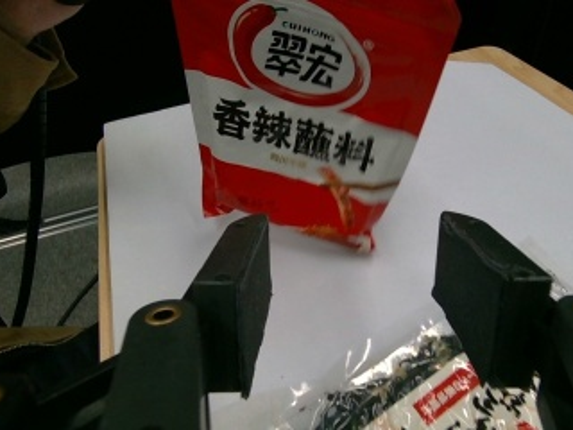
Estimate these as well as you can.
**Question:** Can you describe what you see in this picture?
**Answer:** A red and white packet with Chinese writing stands on a white tabletop beyond two black gripper jaws, with a shiny clear plastic package in front of it at the bottom.

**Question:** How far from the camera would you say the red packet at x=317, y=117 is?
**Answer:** Approx. 24.3 centimetres.

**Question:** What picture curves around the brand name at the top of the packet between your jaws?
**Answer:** A red chili pepper

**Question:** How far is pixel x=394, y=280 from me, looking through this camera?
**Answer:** Approx. 29.4 centimetres.

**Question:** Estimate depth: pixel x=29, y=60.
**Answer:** Approx. 29.6 centimetres.

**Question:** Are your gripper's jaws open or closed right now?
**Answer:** Open

